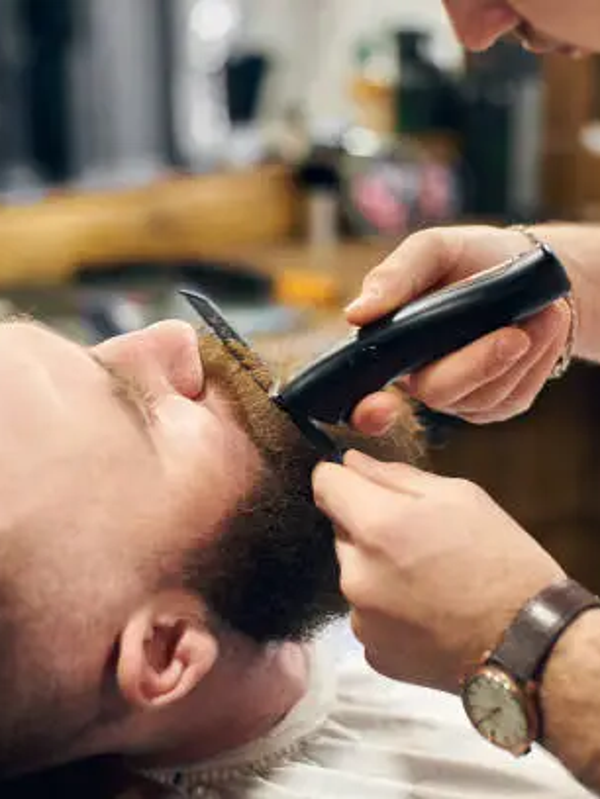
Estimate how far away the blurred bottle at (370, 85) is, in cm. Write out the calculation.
Opposite edges: (378, 36), (376, 133)
True span ≈ 19.1 cm
Span in the image = √((378 - 376)² + (133 - 36)²) = 97 px
Focal length ≈ 1320 px
Distance from the camera = focal length × true span / span in the image = 1320 × 19.1 / 97 = 259.9 cm
